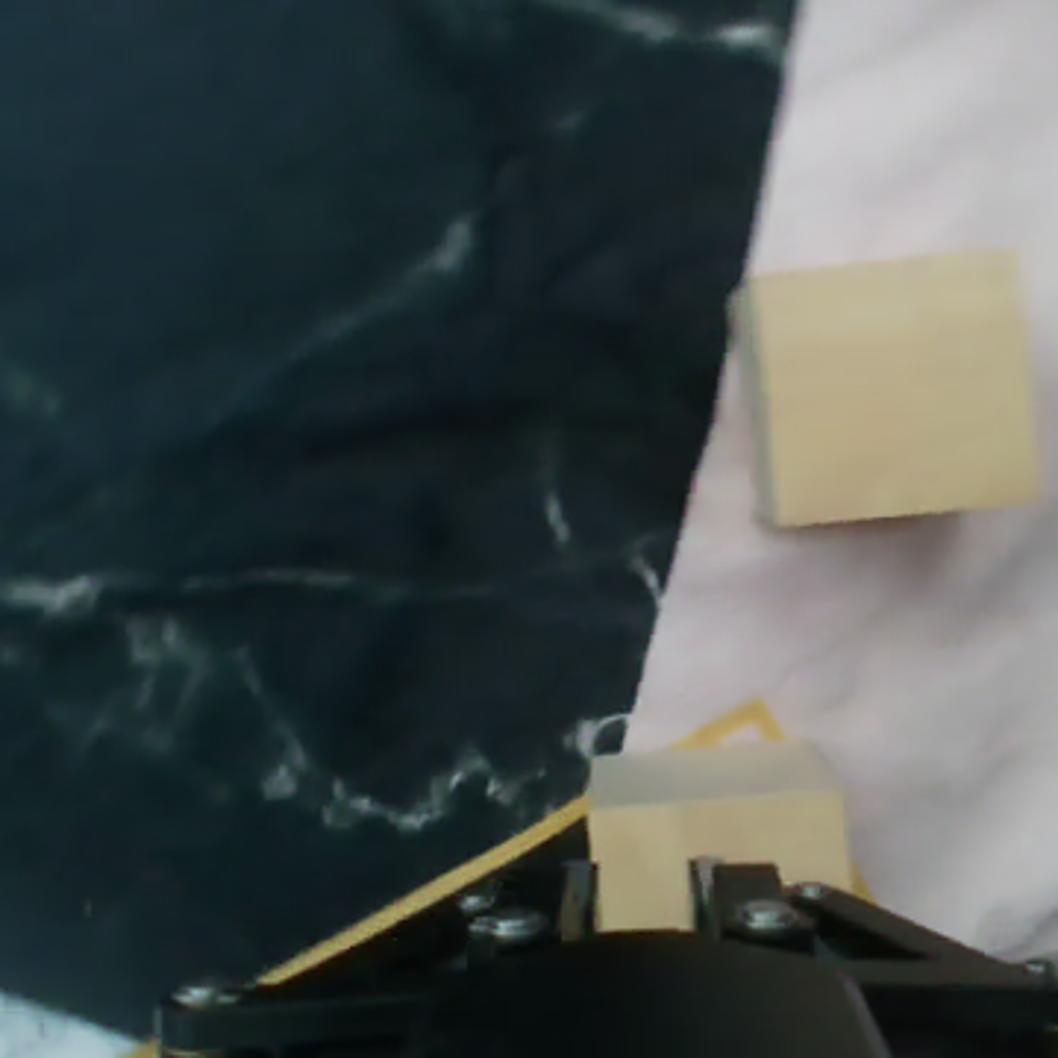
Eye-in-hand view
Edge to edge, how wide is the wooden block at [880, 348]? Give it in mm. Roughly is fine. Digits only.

63

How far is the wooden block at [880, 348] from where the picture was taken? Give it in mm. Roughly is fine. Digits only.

301

